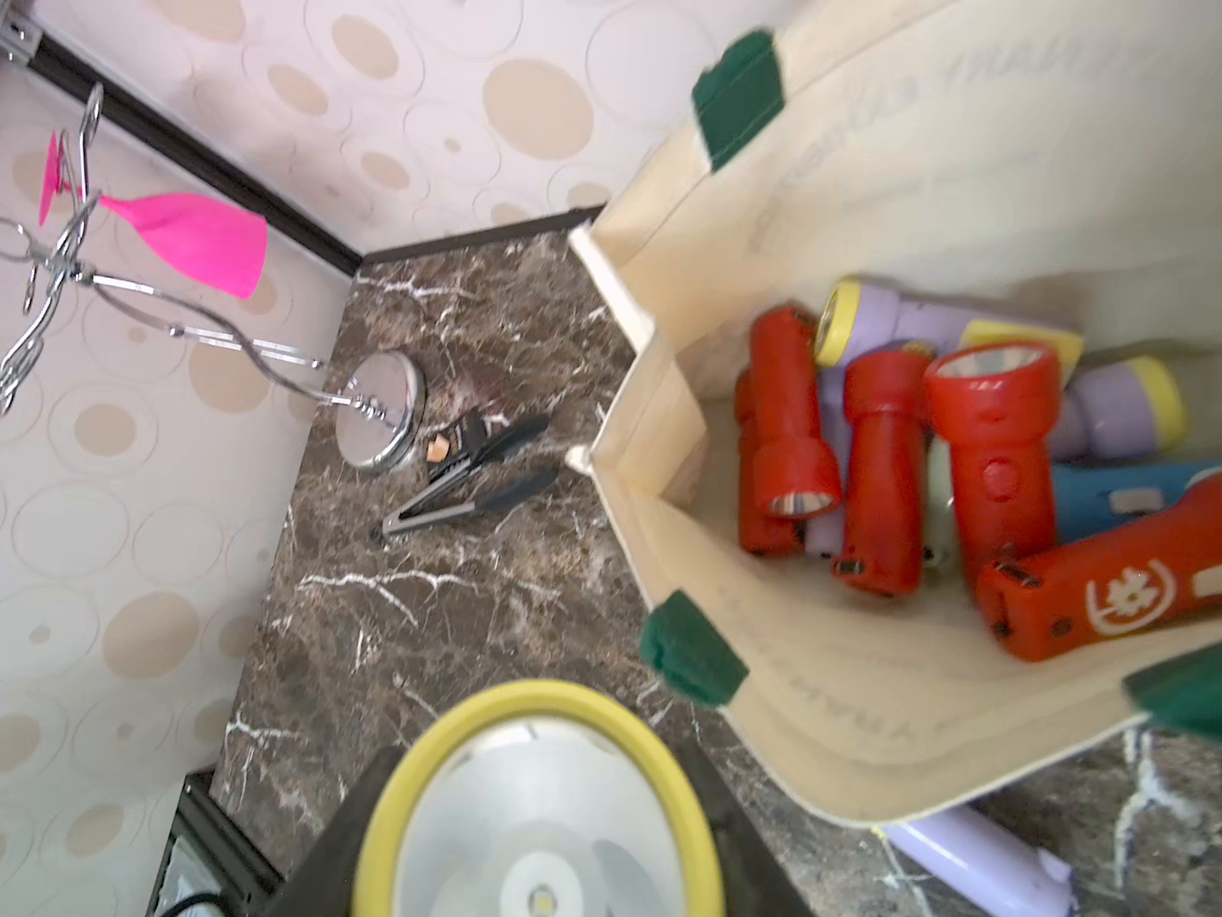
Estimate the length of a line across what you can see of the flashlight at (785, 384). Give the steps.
True span ≈ 12.5 cm
Opposite edges: (778, 309), (800, 518)
Span in pixels = √((800 − 778)² + (518 − 309)²) = 210 px
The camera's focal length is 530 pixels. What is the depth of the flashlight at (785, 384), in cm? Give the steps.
Depth = focal length × true span / span in pixels = 530 × 12.5 / 210 = 31.5 cm
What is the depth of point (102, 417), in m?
0.619
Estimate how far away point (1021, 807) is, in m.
0.278
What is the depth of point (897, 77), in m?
0.232
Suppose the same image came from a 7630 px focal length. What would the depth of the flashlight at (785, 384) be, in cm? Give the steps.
Depth = focal length × true span / span in pixels = 7630 × 12.5 / 210 = 454.2 cm
